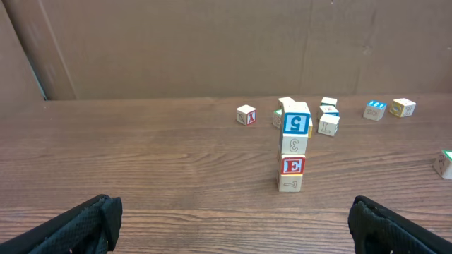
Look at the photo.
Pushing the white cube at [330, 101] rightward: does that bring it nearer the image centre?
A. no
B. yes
A. no
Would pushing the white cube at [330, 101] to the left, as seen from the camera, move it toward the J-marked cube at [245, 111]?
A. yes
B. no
A. yes
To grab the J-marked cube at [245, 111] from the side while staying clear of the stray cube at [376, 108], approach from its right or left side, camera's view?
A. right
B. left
B. left
